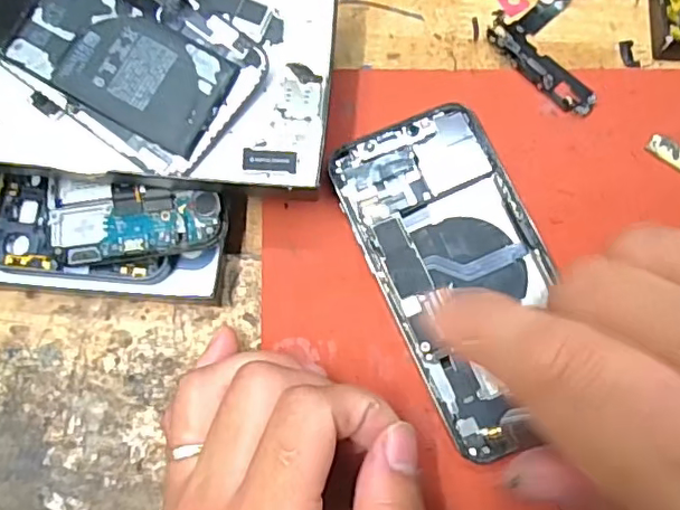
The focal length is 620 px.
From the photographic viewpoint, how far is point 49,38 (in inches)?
9.85

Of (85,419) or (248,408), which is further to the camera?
(85,419)

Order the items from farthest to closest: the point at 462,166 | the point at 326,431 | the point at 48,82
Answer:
the point at 462,166 > the point at 48,82 > the point at 326,431

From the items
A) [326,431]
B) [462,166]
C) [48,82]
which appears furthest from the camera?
[462,166]

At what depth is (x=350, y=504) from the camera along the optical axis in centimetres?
20.0

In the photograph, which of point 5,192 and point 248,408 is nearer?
point 248,408

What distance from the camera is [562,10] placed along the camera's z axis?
311 millimetres

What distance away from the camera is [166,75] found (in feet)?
0.82

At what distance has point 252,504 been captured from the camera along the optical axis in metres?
0.18

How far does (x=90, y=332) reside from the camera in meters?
0.26

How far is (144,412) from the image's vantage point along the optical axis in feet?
0.84

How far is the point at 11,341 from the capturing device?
26.2cm

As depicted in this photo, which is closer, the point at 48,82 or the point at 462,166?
the point at 48,82

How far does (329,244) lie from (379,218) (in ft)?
0.08

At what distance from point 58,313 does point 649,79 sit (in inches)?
11.39

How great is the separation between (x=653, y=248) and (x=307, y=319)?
154mm

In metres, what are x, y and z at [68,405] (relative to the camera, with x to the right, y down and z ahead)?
(-0.109, 0.061, 0.256)

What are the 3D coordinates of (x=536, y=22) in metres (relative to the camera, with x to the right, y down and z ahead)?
(0.098, -0.115, 0.309)

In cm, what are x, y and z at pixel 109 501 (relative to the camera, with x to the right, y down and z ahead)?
(-9.0, 9.7, 24.5)

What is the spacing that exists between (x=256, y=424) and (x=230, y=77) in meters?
0.14

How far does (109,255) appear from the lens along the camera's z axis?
0.26 metres

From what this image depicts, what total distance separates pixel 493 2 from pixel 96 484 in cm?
28.4

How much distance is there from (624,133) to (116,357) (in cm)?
24.8
